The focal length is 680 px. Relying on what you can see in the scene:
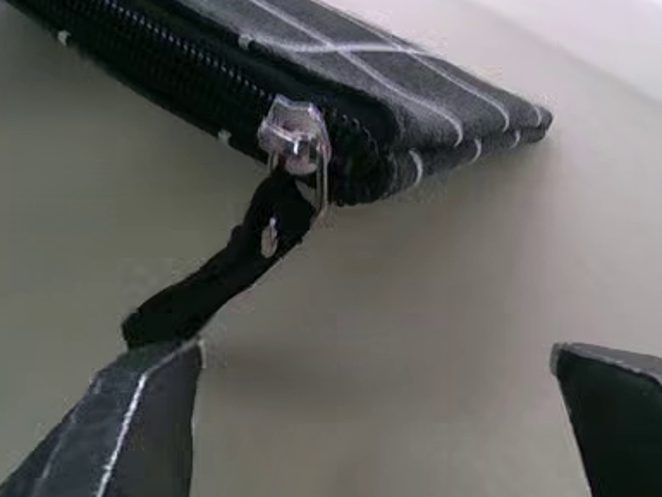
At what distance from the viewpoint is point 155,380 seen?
3.03 inches

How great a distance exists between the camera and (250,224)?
0.10 metres

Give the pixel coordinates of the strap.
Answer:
[219,281]

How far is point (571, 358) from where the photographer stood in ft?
0.31

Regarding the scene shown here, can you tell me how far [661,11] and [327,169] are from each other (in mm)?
183

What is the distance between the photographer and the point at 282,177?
0.326 feet

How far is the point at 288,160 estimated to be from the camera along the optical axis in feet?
0.32

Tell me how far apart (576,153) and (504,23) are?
6.3 centimetres

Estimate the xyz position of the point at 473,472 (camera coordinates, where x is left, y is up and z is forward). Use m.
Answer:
(-0.025, -0.040, 0.119)

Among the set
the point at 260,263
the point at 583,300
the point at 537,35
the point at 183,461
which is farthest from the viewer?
the point at 537,35

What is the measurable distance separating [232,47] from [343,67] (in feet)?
0.06

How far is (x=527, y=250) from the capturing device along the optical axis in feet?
0.56

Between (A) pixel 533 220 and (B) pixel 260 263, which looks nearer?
(B) pixel 260 263

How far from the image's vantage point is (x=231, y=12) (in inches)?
4.62

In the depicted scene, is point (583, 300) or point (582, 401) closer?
point (582, 401)

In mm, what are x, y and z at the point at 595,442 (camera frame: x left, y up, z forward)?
(-34, -25, 87)

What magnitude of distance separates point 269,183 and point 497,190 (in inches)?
3.96

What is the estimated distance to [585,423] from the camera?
9.0 cm
